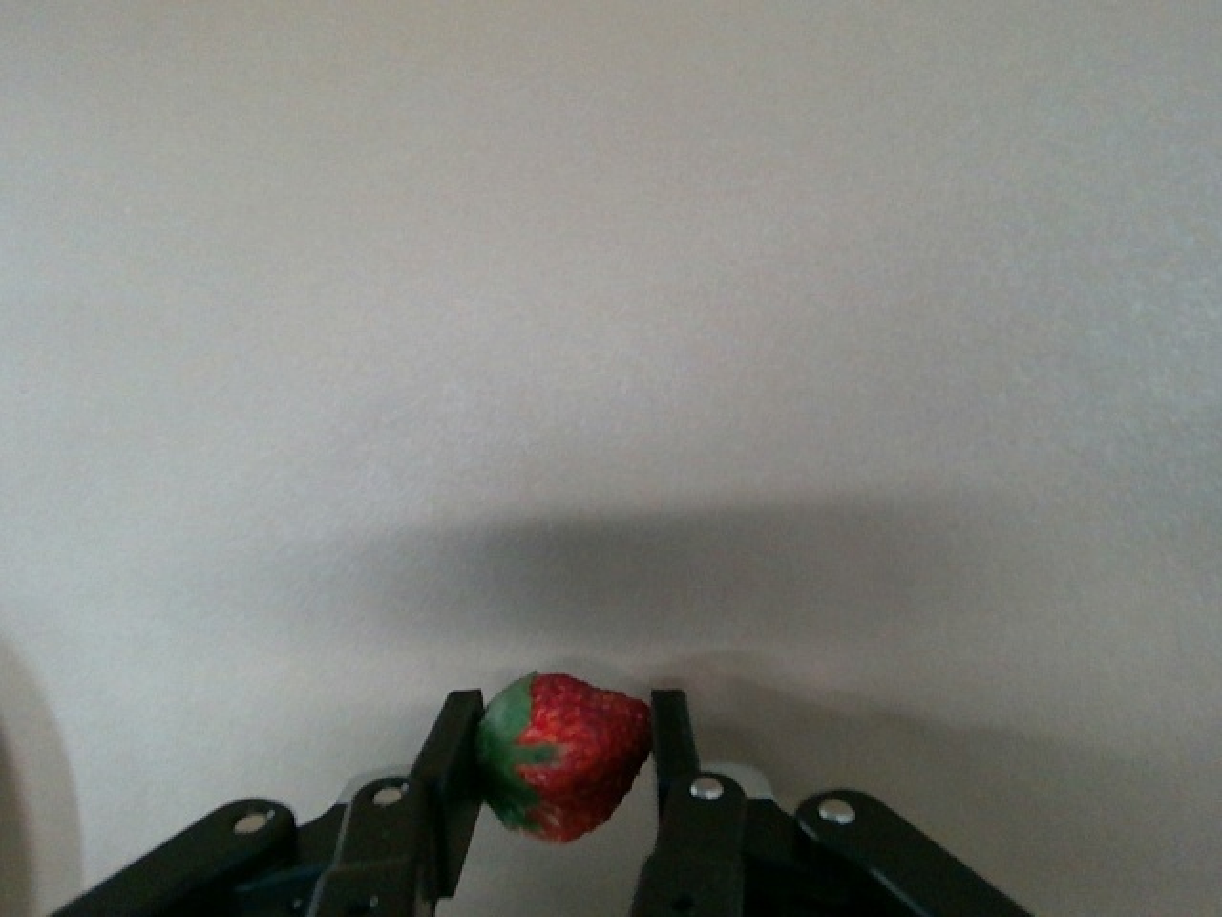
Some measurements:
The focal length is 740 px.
(1) the strawberry how wide
Use centimetres. No need to be exact.
Solution: Roughly 3 cm.
